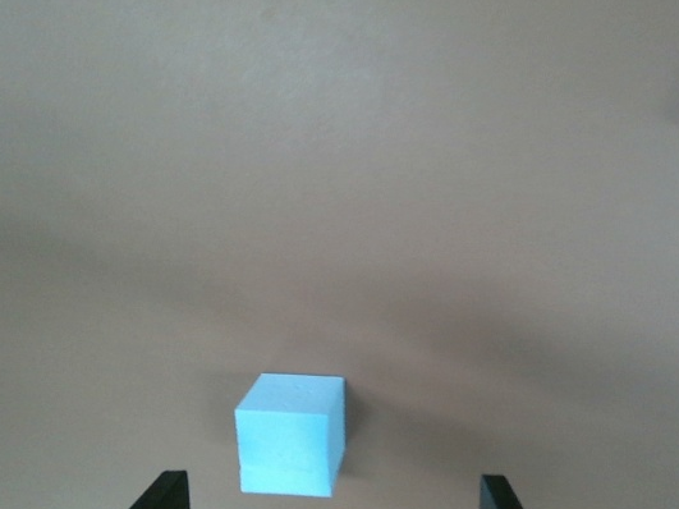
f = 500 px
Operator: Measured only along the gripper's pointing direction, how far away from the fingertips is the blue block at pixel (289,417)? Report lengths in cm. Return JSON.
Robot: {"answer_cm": 13.2}
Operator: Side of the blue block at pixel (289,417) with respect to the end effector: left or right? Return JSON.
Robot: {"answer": "left"}
